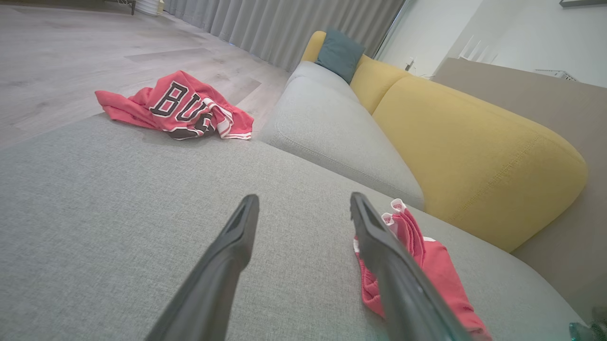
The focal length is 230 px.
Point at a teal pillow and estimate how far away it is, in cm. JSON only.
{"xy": [339, 54], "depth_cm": 249.1}
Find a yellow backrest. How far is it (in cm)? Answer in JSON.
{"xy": [474, 161], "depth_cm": 67.8}
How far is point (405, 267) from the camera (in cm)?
6.8
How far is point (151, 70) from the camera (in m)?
1.401
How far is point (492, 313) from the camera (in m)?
0.318
